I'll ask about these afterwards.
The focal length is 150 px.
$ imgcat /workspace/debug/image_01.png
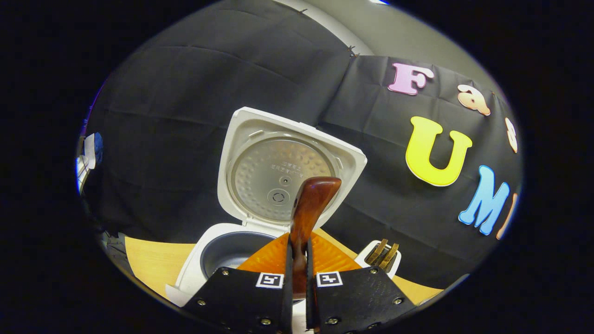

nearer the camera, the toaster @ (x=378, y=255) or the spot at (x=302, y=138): the spot at (x=302, y=138)
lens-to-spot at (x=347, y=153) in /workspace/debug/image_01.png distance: 9.1 inches
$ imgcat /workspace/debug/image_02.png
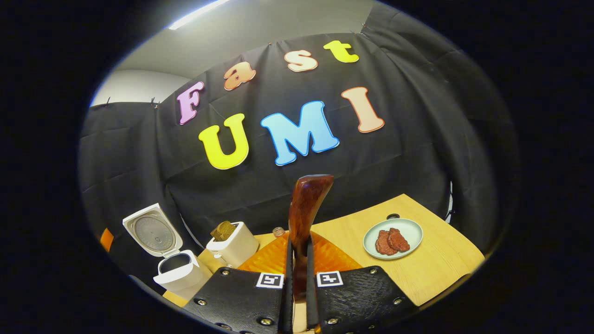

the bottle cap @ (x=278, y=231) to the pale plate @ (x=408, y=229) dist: 16.5 inches
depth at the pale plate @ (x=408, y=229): 13.9 inches
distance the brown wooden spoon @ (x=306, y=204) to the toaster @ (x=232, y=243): 20.3 inches
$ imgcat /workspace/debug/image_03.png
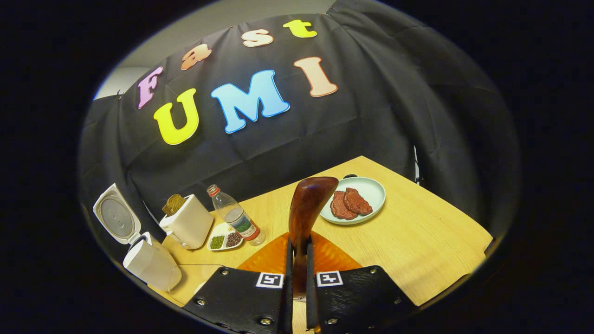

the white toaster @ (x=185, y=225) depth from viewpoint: 14.6 inches
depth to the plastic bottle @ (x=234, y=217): 12.6 inches
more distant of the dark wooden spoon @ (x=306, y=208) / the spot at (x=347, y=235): the spot at (x=347, y=235)
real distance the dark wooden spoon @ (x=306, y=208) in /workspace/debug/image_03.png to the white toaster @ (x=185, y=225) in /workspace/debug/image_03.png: 20.4 inches
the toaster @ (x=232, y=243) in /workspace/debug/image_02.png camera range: 17.6 inches
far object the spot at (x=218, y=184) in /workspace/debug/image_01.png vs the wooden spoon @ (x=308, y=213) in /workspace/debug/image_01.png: the spot at (x=218, y=184) in /workspace/debug/image_01.png
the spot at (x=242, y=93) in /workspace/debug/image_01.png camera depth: 25.1 inches
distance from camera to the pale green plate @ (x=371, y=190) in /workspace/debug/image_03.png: 15.4 inches
